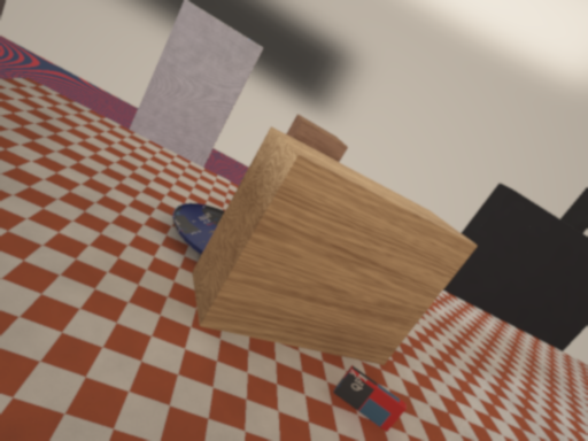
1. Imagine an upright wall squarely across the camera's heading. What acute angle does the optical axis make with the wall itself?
74 deg
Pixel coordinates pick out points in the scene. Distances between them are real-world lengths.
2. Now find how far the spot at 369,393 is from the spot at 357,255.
11 centimetres
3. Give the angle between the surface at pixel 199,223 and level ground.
3 deg
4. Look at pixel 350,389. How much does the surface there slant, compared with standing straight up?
0 deg
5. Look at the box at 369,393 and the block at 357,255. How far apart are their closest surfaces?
4 centimetres
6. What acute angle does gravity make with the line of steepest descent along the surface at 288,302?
0 deg
